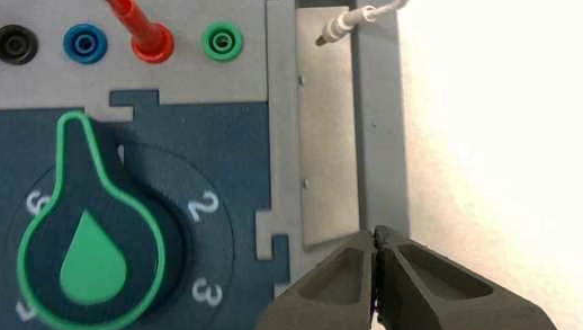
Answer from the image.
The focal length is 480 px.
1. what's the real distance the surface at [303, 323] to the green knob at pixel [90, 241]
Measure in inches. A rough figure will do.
4
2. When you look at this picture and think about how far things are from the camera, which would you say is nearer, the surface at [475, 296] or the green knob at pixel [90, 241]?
surface at [475, 296]
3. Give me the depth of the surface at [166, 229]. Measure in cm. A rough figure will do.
15
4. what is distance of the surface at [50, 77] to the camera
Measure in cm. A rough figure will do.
17
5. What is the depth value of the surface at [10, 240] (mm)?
164
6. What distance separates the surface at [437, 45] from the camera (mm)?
251
